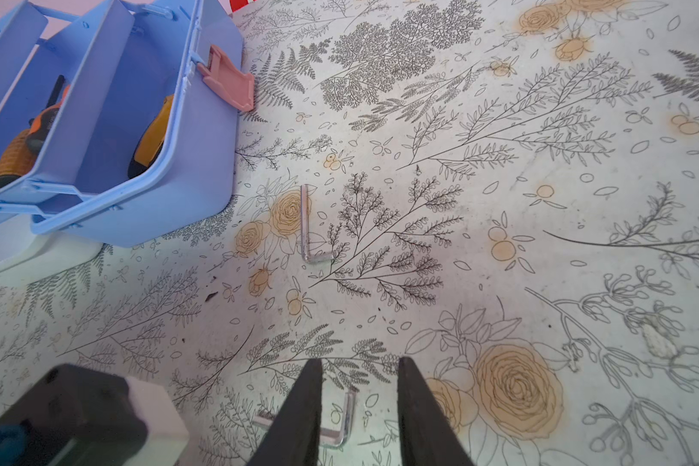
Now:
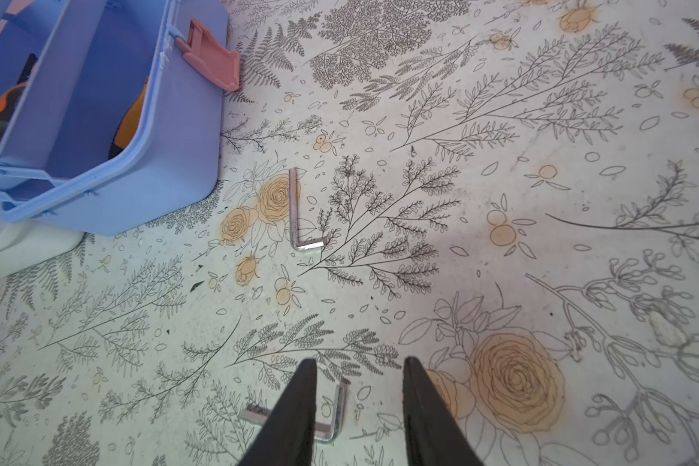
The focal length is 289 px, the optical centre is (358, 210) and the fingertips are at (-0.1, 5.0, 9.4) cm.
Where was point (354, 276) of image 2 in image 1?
[362, 288]
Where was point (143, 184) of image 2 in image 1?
[164, 199]
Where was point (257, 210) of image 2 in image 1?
[270, 224]
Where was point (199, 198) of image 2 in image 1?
[214, 212]
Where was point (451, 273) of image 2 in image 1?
[455, 286]
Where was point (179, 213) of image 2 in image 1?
[194, 226]
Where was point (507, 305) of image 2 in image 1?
[508, 317]
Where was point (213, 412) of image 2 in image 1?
[227, 418]
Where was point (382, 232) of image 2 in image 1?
[389, 246]
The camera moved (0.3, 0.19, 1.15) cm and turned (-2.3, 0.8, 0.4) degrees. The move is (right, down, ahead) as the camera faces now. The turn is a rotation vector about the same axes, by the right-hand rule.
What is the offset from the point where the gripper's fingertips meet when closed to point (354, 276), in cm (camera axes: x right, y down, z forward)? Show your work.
Match in image 1: (362, 288)
Lens distortion: small
Corrected for the turn = (362, 288) rotated by (2.3, -0.8, -0.4) degrees = (358, 276)
Disparity in x = 358 - 354 = 4 px, too small to triangulate
Estimated depth: about 17.9 cm
Right of the camera: about -0.3 cm
Down from the camera: about 3.8 cm
From the fingertips = (right, down, depth) - fingertips = (-0.3, 3.8, 17.9) - (-0.1, 5.0, 9.4) = (-0.2, -1.2, 8.5) cm
If I closed now, would that point be between the fingertips? no
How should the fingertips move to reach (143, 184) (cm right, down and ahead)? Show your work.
Match in image 1: (164, 199)
Lens distortion: small
Corrected for the turn = (164, 199) rotated by (2.3, -0.8, -0.4) degrees = (158, 189)
Disparity in x = 158 - 143 = 15 px
Pixels from centre = 158 - 358 = -200 px
Depth = (focal length * move right - pixels from centre * move ahead) / disparity = (289 * 0.3 - (-200) * 1.15) / 15 = (86.7 - (-230)) / 15 = 316.7 / 15 = 21.1 cm
Right of the camera = (x - centre x) * depth / focal length = (143 - 358) * 21.1 / 289 = -15.7 cm
Down from the camera = (y - centre y) * depth / focal length = (184 - 210) * 21.1 / 289 = -1.9 cm
From the fingertips = (right, down, depth) - fingertips = (-15.7, -1.9, 21.1) - (-0.1, 5.0, 9.4) = (-15.6, -6.9, 11.7) cm
If I closed now, would that point be between the fingertips? no
